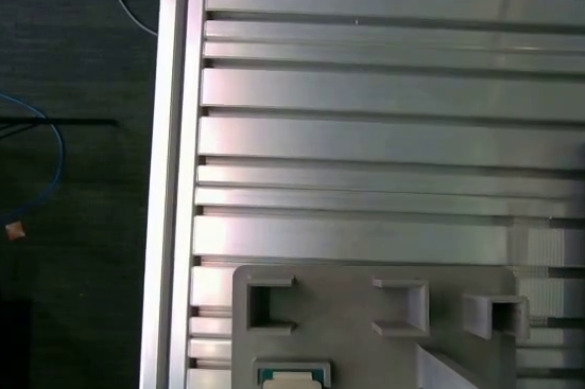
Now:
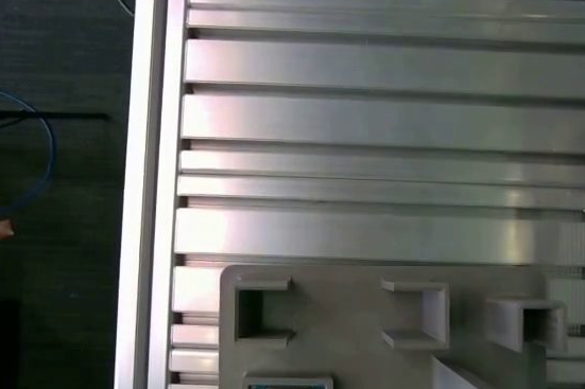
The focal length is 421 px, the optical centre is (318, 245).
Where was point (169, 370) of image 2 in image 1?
[188, 356]
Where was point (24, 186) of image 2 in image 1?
[35, 188]
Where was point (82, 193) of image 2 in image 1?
[91, 196]
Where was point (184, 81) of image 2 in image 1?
[200, 104]
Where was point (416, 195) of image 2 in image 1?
[403, 204]
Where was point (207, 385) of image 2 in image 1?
[221, 369]
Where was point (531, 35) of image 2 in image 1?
[504, 64]
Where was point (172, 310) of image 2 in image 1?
[190, 304]
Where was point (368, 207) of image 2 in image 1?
[362, 214]
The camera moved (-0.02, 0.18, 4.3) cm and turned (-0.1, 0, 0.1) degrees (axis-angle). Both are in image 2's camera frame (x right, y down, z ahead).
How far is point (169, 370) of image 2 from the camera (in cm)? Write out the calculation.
Match in image 1: (188, 356)
Lens distortion: small
With the camera's turn undone = (188, 356) rotated by (0.1, 0, -0.1) degrees = (188, 355)
Disparity in x = 188 − 169 = 19 px
Pixels from centre = 188 − 318 = -130 px
Depth = (focal length × move right − pixels from centre × move ahead) ÷ disparity = (421 × (-0.02) − (-130) × 4.3) ÷ 19 = (-8.42 − (-559)) ÷ 19 = 550.58 ÷ 19 = 29.0 cm
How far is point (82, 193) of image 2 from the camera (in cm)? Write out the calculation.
Match in image 1: (91, 196)
Lens distortion: small
With the camera's turn undone = (91, 196) rotated by (0.1, 0, -0.1) degrees = (91, 196)
Disparity in x = 91 − 82 = 9 px, too small to triangulate
Depth by eye ≈ 113.6 cm
